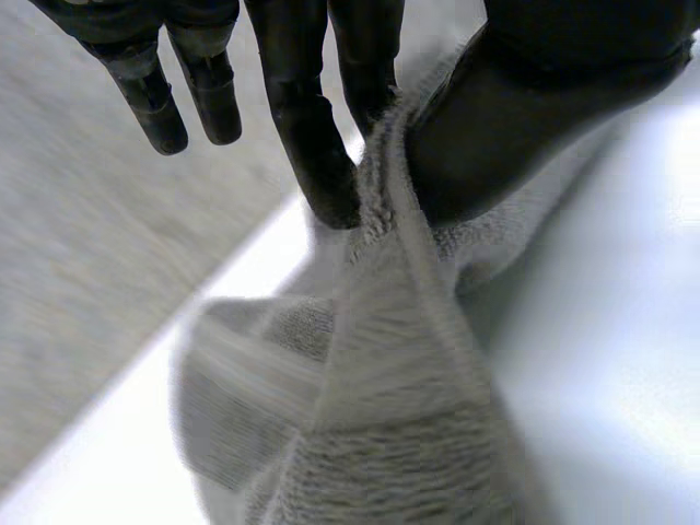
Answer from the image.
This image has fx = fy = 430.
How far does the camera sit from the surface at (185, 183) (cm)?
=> The depth is 66.8 centimetres.
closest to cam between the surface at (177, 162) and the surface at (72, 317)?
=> The nearer one is the surface at (72, 317).
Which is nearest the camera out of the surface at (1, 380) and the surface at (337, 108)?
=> It looks like the surface at (1, 380) is nearer.
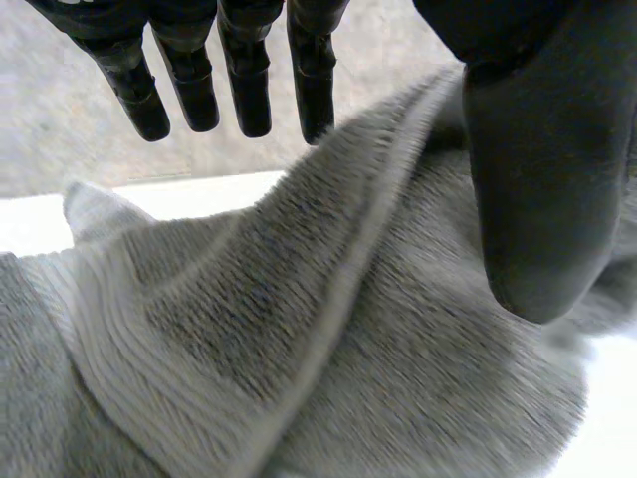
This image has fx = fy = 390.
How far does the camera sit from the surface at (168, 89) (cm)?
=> The depth is 61.3 centimetres.
